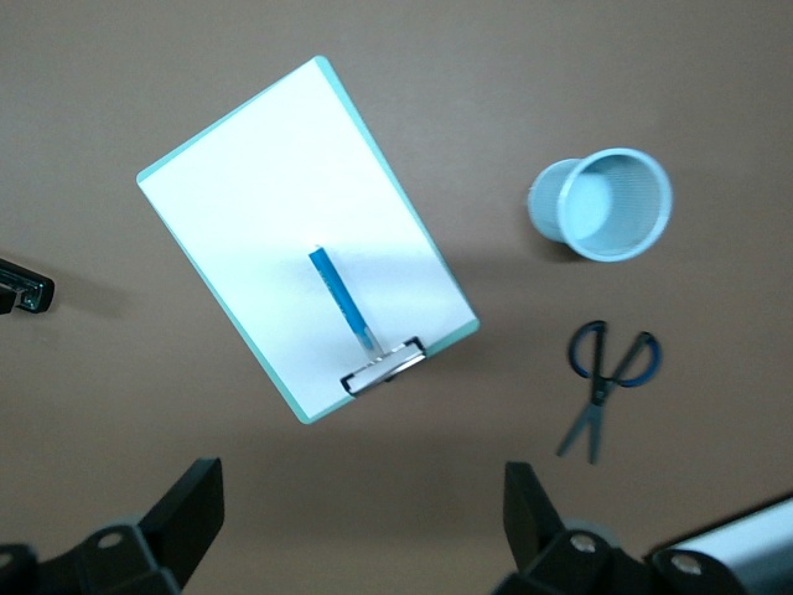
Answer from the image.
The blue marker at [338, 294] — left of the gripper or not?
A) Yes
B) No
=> A
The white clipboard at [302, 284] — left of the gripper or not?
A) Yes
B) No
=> A
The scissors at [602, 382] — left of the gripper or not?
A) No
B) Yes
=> A
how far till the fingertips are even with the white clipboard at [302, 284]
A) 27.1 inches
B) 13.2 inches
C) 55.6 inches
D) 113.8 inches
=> B
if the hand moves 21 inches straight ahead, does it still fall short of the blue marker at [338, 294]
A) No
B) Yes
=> A
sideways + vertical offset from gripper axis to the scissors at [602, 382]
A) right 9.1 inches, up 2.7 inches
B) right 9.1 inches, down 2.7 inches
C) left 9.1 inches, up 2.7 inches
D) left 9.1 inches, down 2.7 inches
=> B
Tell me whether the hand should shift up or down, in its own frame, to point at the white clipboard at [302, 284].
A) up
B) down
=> A
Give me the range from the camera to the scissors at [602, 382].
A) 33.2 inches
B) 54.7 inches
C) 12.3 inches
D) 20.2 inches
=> D
